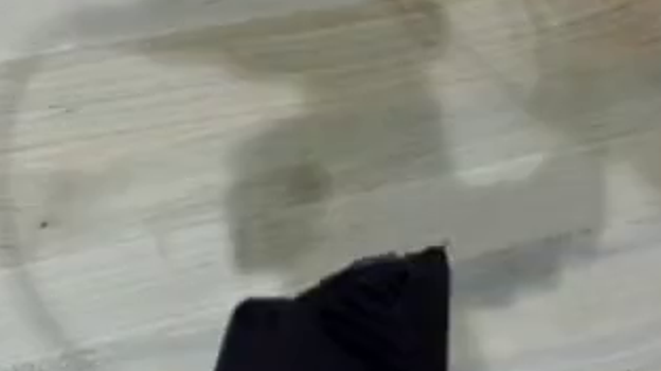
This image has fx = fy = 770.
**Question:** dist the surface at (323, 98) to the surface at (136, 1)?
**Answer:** roughly 9.5 cm

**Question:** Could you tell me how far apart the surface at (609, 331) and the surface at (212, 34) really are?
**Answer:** It comes to 26.4 cm.

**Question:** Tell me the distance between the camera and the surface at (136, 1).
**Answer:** It's 37.7 cm away.

